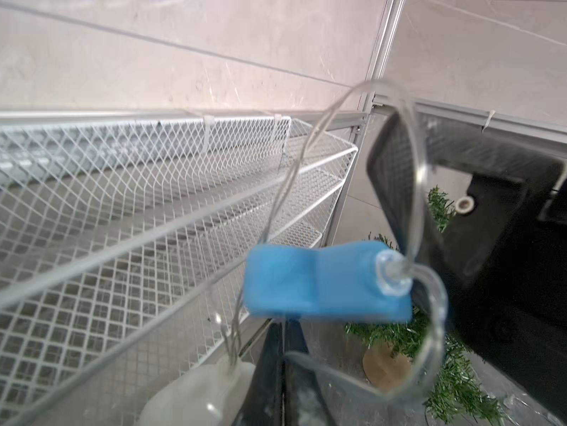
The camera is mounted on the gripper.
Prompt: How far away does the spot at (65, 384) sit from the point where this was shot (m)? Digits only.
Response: 0.086

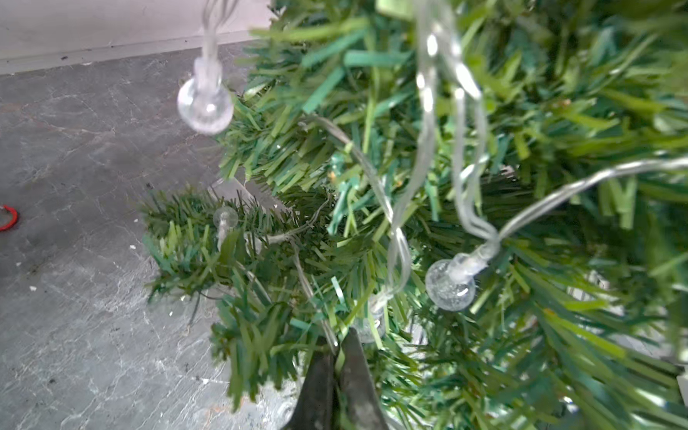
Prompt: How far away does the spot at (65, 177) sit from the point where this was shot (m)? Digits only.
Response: 0.257

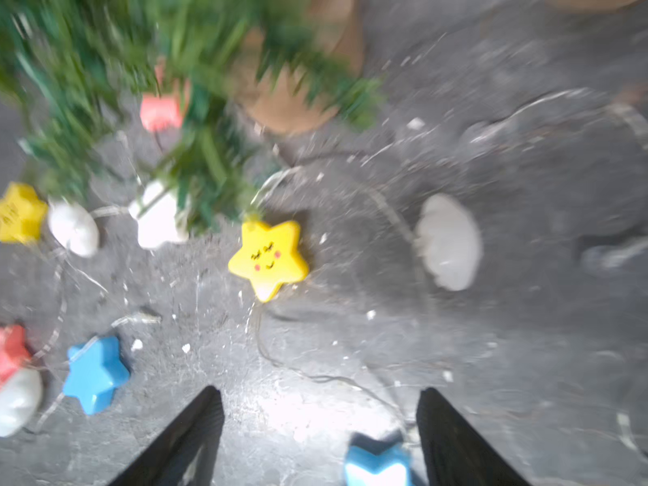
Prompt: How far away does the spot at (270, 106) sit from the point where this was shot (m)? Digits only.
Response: 0.178

